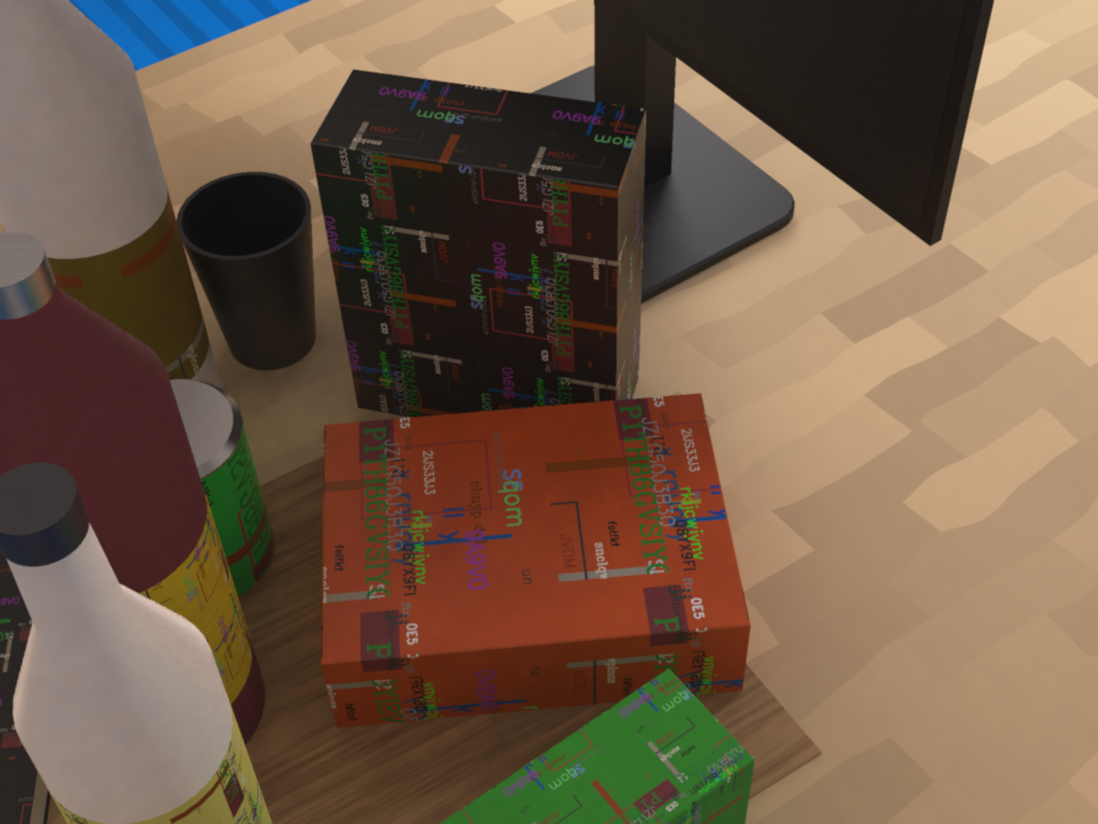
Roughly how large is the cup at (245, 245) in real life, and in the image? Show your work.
True size: about 12.0 cm
Edge pixels: (242, 172), (250, 367)
Size in pixels = sqrt((250 - 242)^2 + (367 - 172)^2) = 195 px
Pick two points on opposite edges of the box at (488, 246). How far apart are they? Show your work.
True size: about 17.1 cm
Edge pixels: (328, 242), (641, 250)
Size in pixels = sqrt((641 - 328)^2 + (250 - 242)^2) = 313 px
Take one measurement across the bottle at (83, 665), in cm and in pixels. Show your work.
True size: about 6.8 cm
Edge pixels: (15, 690), (195, 627)
Size in pixels = sqrt((195 - 15)^2 + (690 - 627)^2) = 191 px
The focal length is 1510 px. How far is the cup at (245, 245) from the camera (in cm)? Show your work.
Distance from the camera = focal length * true size / size in pixels = 1510 * 12.0 / 195 = 92.9 cm
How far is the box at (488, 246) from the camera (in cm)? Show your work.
Distance from the camera = focal length * true size / size in pixels = 1510 * 17.1 / 313 = 82.5 cm
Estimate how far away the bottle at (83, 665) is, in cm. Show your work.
Distance from the camera = focal length * true size / size in pixels = 1510 * 6.8 / 191 = 53.8 cm
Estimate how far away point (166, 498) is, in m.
0.622
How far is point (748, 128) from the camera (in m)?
1.092
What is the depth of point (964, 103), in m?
0.726
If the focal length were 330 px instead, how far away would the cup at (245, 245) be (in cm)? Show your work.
Distance from the camera = focal length * true size / size in pixels = 330 * 12.0 / 195 = 20.3 cm
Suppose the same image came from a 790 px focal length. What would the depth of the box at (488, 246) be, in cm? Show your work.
Distance from the camera = focal length * true size / size in pixels = 790 * 17.1 / 313 = 43.2 cm
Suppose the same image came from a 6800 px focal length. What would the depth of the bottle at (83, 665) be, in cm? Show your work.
Distance from the camera = focal length * true size / size in pixels = 6800 * 6.8 / 191 = 242.1 cm
